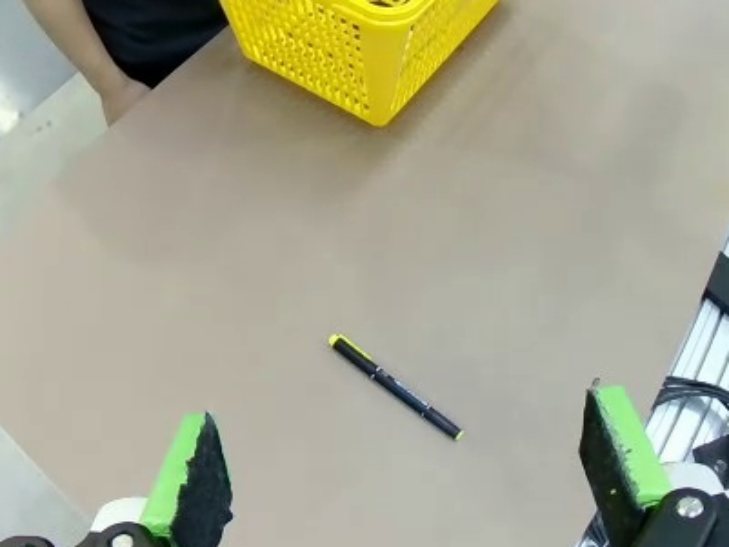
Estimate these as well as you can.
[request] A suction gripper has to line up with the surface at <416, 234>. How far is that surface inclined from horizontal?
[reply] 0°
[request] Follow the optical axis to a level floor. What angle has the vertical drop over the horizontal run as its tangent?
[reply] 64°
